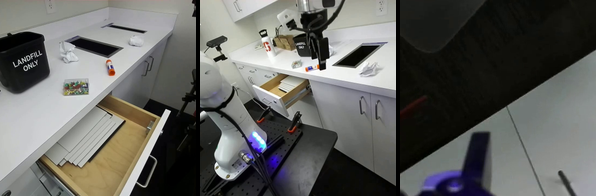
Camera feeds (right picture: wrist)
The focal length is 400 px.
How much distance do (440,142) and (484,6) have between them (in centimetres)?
48.2

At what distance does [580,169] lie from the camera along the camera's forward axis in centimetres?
60.3

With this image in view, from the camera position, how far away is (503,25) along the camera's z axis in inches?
51.28

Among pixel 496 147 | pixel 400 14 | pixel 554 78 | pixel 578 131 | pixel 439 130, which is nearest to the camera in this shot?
pixel 400 14

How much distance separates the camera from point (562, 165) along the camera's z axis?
651 mm

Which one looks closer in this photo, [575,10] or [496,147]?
[496,147]

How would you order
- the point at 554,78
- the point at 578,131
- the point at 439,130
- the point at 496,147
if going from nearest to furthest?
the point at 578,131 < the point at 496,147 < the point at 554,78 < the point at 439,130

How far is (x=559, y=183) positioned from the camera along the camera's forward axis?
0.601 meters

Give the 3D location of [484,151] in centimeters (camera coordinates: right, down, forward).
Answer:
(-0.4, 1.9, 13.9)

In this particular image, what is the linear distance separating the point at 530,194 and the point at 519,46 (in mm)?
766

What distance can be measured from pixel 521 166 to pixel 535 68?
25.20 inches

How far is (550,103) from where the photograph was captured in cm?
99.1

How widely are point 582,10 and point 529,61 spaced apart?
0.797ft

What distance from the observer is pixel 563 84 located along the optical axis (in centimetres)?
106.7

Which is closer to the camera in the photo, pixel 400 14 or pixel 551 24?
pixel 400 14

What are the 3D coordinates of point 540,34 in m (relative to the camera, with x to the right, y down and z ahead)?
(0.144, -0.210, 1.316)

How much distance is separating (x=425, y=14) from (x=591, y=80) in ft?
2.045

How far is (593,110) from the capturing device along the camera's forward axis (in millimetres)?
782

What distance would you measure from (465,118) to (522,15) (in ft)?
1.296

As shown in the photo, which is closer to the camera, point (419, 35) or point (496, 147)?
point (419, 35)

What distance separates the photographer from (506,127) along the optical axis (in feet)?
3.349

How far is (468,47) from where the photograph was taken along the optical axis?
1.313 meters

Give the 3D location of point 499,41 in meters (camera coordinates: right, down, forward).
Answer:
(0.008, -0.185, 1.315)
